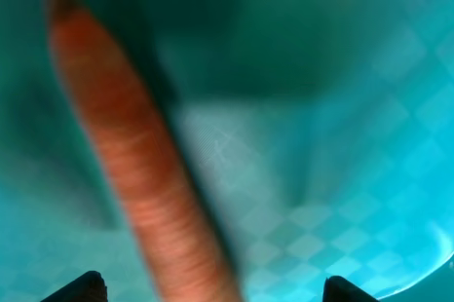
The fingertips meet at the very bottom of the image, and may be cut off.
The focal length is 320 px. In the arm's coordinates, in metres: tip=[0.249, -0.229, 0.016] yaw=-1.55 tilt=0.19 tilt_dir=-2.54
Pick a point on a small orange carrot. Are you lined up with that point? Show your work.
Small orange carrot: at (155, 204)
Where the gripper would land: (208, 250)
Gap right in the image: about -0.016 m
Gap up in the image: about 0.022 m
Image right, in the arm's axes = (cos(yaw), sin(yaw)) = (cos(-1.55), sin(-1.55)) = (0.021, -1.000)
Image up, in the arm's axes = (-sin(yaw), cos(yaw)) = (1.000, 0.021)
Move = gap right * image right + gap up * image up = -0.016 * (0.021, -1.000) + 0.022 * (1.000, 0.021) = (0.022, 0.016) m
Goal = tip + move = (0.249, -0.229) + (0.022, 0.016) = (0.271, -0.213) m
Length of the move = sqrt(0.022^2 + 0.016^2) = 0.027 m
Lined up (within 0.02 m)? 0.027 >= 0.02, so no
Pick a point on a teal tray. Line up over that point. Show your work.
Teal tray: at (370, 146)
Where the gripper would land: (208, 250)
Gap right in the image: about 0.051 m
Gap up in the image: about 0.034 m
Image right, in the arm's axes = (cos(yaw), sin(yaw)) = (cos(-1.55), sin(-1.55)) = (0.021, -1.000)
Image up, in the arm's axes = (-sin(yaw), cos(yaw)) = (1.000, 0.021)
Move = gap right * image right + gap up * image up = 0.051 * (0.021, -1.000) + 0.034 * (1.000, 0.021) = (0.035, -0.050) m
Goal = tip + move = (0.249, -0.229) + (0.035, -0.050) = (0.284, -0.279) m
Length of the move = sqrt(0.035^2 + (-0.050)^2) = 0.061 m
Lined up before the move (within 0.02 m)? 0.061 >= 0.02, so no
